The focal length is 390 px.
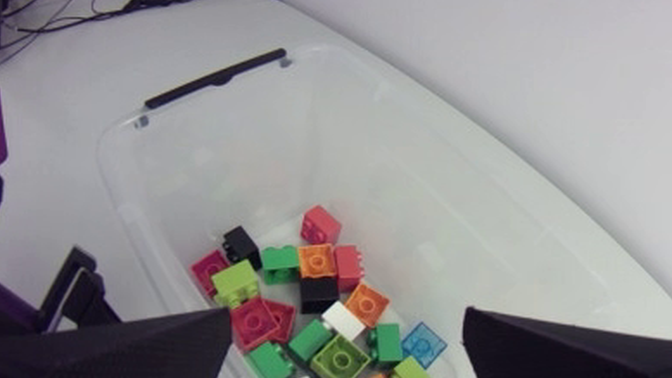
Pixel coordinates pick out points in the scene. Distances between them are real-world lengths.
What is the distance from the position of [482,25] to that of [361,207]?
317 mm

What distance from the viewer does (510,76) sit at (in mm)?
467

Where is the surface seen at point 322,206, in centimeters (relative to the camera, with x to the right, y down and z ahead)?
(-1.3, 1.6, 36.9)

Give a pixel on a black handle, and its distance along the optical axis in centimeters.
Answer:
[216, 78], 24.5 centimeters

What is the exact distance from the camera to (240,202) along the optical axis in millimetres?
331

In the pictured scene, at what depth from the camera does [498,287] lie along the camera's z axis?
0.237m

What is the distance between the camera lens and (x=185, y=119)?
0.804 feet

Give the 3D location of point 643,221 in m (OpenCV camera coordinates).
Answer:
(0.396, 0.035, 0.394)

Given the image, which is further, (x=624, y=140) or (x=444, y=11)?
(x=444, y=11)

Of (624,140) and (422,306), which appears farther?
(624,140)

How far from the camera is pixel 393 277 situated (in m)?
0.326

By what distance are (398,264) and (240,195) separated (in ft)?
0.470

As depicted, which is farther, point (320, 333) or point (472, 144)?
point (472, 144)

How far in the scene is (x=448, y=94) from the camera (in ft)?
1.835

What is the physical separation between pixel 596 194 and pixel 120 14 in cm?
90.8

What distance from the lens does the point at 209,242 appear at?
333 millimetres

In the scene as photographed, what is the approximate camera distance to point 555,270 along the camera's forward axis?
19.8cm

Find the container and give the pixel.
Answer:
[386, 71]

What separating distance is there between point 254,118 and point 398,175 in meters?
0.113
